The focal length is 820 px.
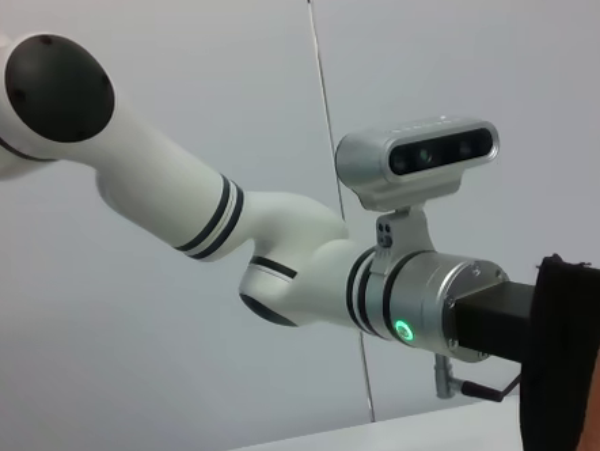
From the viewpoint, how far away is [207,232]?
564mm

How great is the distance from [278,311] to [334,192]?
0.295m

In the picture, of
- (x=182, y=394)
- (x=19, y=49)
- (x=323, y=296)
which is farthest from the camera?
(x=182, y=394)

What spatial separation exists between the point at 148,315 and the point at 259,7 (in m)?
0.341

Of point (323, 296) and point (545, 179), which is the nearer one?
point (323, 296)

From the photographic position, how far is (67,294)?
2.810 feet

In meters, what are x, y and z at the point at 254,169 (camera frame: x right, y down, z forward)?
(-0.048, -0.059, 0.871)

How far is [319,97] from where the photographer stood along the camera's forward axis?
0.874 metres

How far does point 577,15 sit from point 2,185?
2.066ft

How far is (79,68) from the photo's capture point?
0.483 meters

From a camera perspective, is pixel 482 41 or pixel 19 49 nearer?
pixel 19 49

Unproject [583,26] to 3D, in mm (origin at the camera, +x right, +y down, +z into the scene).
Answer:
(308, -216, 894)

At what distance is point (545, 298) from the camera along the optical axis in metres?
0.326

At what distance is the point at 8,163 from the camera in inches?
19.78

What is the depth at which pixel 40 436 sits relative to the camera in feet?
2.816

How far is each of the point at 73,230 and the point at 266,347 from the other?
9.15 inches

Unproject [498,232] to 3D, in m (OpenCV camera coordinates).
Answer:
(0.219, 0.008, 0.896)

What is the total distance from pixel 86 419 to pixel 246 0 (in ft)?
1.521

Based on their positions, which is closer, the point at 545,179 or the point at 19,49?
the point at 19,49

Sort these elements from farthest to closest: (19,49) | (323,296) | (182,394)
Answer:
(182,394), (323,296), (19,49)

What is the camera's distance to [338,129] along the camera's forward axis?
2.876 feet

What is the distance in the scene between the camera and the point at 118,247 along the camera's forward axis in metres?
0.859

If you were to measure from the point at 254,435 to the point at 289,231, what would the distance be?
0.357m
